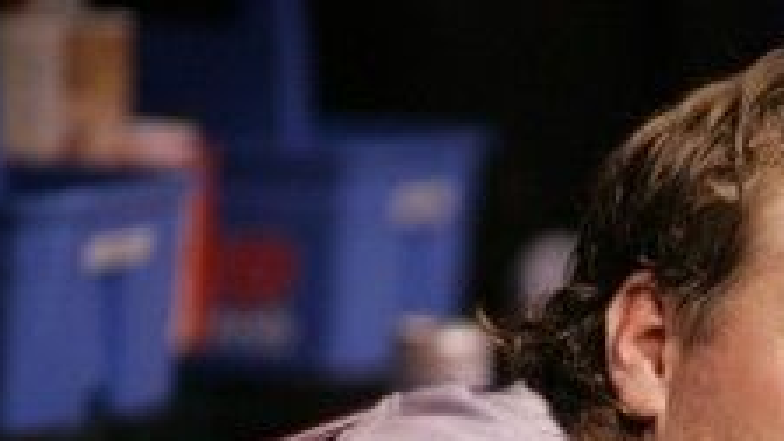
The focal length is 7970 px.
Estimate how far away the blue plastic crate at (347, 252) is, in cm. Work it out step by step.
Edges: (215, 252), (469, 252)
Real size ≈ 24.6 cm
Size in the image = 469 − 215 = 254 px
Depth = focal length × real size ÷ size in the image = 7970 × 24.6 ÷ 254 = 771.9 cm
